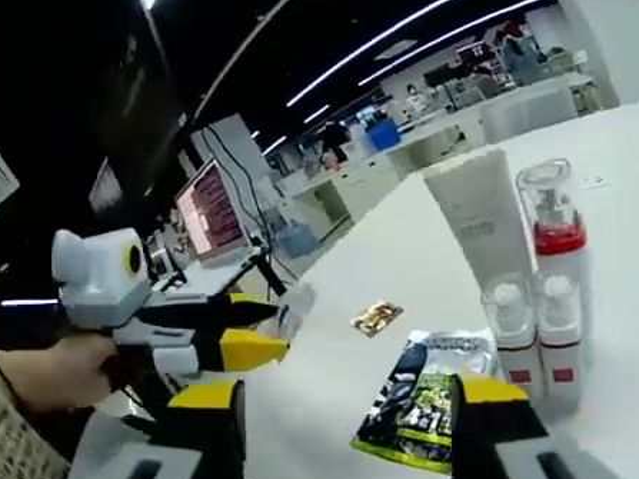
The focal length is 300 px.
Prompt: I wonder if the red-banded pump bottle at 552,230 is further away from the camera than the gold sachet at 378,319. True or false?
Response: false

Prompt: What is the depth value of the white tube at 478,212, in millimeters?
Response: About 180 mm from the camera.

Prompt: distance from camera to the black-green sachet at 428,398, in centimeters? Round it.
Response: About 24 cm from the camera.

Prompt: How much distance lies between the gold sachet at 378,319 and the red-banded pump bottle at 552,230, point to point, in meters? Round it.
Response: Somewhere around 0.31 m.

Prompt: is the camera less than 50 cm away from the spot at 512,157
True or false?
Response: false

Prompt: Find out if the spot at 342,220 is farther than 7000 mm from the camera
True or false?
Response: false

